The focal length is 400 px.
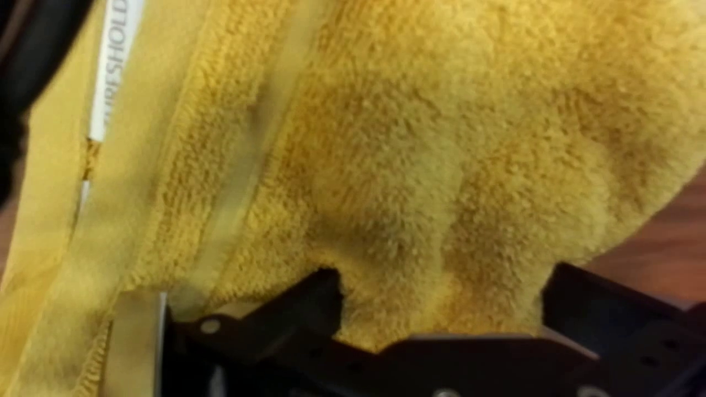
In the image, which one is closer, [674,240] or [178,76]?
[178,76]

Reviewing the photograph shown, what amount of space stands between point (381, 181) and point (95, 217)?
0.269 feet

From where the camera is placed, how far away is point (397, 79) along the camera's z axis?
11.1 cm

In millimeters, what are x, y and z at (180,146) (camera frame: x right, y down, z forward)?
(-48, -15, 112)

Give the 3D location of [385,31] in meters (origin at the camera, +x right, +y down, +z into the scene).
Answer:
(0.008, -0.045, 0.109)

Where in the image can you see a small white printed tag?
[114,61]

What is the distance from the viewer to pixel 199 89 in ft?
0.36

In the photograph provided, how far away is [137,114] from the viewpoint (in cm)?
11.1

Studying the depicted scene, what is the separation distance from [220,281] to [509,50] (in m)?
0.11

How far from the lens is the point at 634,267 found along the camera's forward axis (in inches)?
6.01

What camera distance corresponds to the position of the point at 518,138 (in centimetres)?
12.3

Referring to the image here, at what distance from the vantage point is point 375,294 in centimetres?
13.1

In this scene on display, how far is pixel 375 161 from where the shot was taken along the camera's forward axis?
11.9 centimetres

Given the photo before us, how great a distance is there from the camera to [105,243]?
11.4 cm

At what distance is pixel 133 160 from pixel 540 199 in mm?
117

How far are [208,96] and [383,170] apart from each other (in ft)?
0.17

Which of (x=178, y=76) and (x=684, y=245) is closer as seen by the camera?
(x=178, y=76)
